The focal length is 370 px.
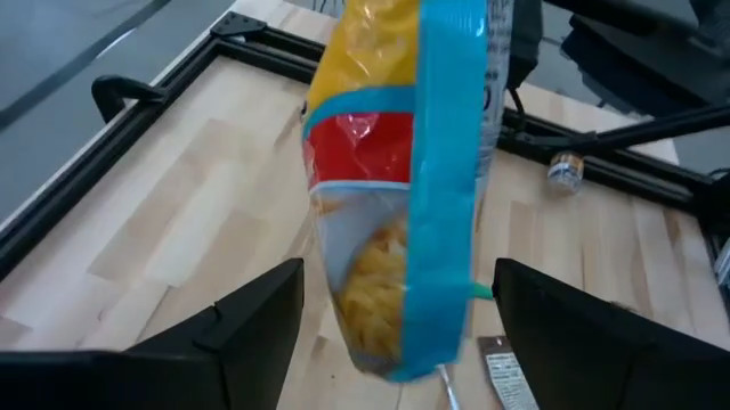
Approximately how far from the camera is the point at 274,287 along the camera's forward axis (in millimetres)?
83

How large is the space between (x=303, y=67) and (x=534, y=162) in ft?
1.16

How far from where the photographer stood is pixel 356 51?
3.03 inches

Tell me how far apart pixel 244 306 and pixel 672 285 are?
0.55m

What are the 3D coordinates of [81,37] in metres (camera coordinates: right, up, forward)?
(-1.347, 0.807, 1.718)

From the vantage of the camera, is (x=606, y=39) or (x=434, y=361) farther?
(x=606, y=39)

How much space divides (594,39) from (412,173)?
68.88 inches

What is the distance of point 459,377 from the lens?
341 millimetres

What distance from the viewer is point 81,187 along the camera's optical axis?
370mm

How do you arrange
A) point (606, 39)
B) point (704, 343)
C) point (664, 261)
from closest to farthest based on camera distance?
1. point (704, 343)
2. point (664, 261)
3. point (606, 39)

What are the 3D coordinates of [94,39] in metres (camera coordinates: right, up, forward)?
(-1.290, 0.798, 1.720)

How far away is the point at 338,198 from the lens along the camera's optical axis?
8.1 cm

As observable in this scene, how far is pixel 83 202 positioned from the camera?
370 millimetres

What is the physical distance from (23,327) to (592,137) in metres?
0.63

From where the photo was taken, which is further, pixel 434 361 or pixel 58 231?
pixel 58 231

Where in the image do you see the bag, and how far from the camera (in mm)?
[398,195], 76 mm

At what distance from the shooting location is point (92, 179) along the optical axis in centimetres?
37.9

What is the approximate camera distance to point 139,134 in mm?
424
